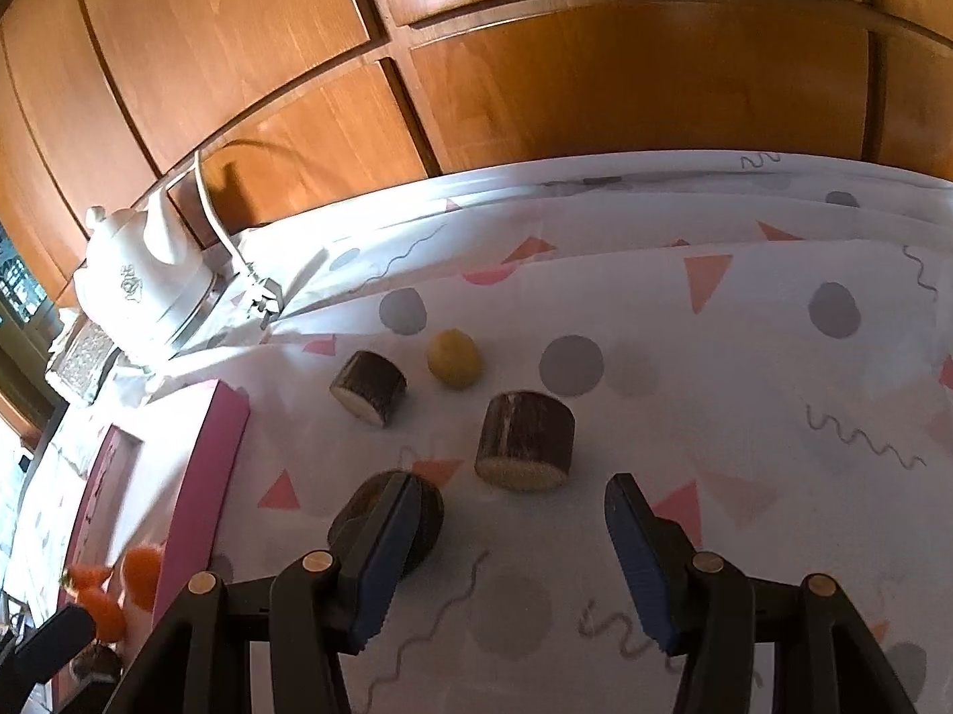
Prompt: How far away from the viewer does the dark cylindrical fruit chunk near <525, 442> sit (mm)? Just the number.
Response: 140

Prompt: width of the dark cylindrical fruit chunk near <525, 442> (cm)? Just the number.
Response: 3.3

